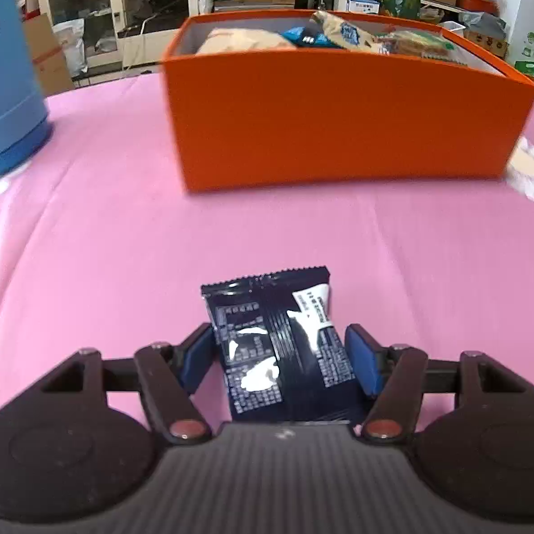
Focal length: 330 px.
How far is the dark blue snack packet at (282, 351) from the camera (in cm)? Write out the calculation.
Actual span ≈ 5.1 cm
Edges: (223, 366), (339, 337)
Span in the image = sqrt((339 - 223)^2 + (366 - 337)^2) = 120 px
Distance = focal length * actual span / span in the image = 330 * 5.1 / 120 = 14.0 cm
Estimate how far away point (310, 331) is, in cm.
14.0
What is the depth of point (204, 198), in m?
0.228
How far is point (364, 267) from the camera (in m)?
0.192
